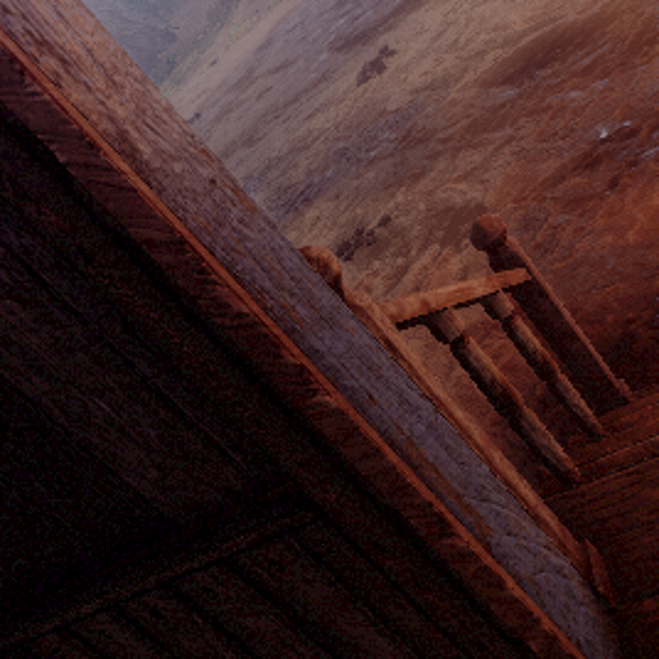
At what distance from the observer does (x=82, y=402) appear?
121 centimetres

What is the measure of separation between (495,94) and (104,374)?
20.9 ft

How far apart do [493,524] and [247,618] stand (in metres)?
0.48

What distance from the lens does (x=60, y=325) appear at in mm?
1125

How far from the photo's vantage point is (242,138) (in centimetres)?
1241

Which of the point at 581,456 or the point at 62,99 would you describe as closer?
the point at 62,99

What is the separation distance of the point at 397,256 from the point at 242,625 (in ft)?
15.2

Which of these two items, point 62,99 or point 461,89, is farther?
point 461,89

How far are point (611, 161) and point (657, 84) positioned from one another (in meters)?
0.72

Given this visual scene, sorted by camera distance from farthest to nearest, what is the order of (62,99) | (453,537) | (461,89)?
(461,89), (453,537), (62,99)

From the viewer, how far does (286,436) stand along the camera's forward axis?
1.10m

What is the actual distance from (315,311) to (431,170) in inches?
223

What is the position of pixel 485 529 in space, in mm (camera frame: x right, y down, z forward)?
(251, 341, 1372)

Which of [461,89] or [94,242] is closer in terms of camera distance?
[94,242]

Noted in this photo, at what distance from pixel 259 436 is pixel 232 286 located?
232 mm

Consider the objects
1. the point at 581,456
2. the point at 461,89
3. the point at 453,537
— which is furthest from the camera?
the point at 461,89

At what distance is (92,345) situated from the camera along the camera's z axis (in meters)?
1.14

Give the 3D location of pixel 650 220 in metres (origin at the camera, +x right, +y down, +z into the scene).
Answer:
(1.61, -0.56, 4.40)

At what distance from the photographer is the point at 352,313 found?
53.0 inches

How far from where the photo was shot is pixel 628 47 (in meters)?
6.01

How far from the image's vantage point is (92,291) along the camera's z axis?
3.57 feet

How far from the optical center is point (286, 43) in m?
16.1

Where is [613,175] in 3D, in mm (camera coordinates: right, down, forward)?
(1601, -888, 4922)
